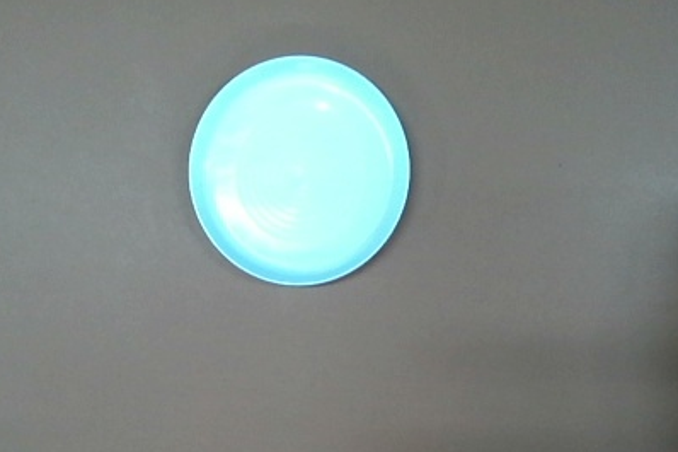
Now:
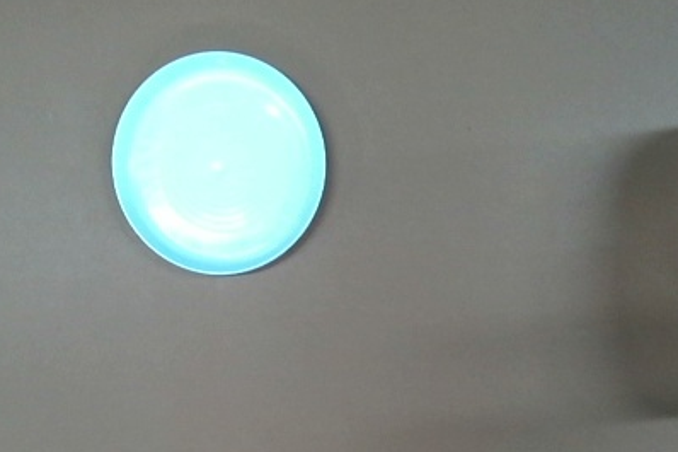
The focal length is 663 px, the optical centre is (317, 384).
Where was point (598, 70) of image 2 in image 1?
out of view
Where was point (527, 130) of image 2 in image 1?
[619, 174]
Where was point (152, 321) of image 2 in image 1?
[208, 322]
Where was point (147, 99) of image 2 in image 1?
[233, 97]
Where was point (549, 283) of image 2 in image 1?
[620, 334]
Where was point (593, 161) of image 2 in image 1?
out of view
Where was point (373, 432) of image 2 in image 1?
out of view
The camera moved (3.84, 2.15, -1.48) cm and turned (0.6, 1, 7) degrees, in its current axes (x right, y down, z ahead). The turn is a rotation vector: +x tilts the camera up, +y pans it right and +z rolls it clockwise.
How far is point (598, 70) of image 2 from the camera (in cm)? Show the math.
Same point in image 1: out of view, so can't triangulate
Estimated depth ≈ 56.2 cm
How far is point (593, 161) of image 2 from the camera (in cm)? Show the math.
Same point in image 1: out of view, so can't triangulate
Estimated depth ≈ 57.4 cm
